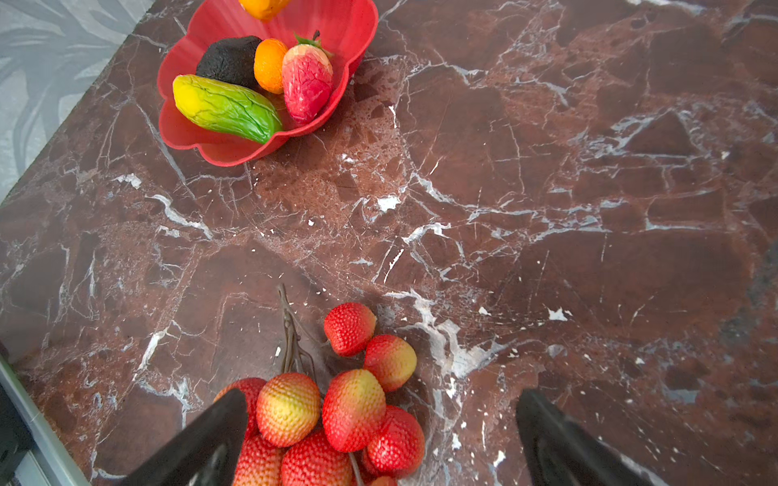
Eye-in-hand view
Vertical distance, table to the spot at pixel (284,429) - 3 inches
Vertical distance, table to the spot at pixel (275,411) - 3 inches
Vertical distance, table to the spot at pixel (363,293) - 0 inches
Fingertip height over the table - 5 inches
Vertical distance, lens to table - 9 inches
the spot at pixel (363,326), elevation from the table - 1 inch
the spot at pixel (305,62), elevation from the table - 2 inches
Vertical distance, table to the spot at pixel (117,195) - 0 inches
